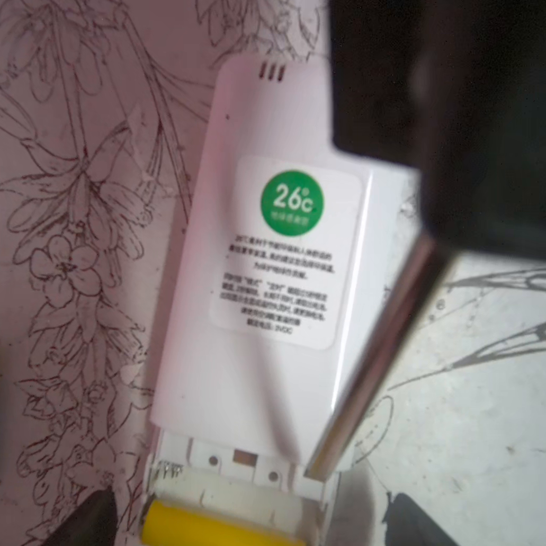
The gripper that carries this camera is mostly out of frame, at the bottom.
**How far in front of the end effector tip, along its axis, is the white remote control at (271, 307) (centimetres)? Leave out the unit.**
2.2

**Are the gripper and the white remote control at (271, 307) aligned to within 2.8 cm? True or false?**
false

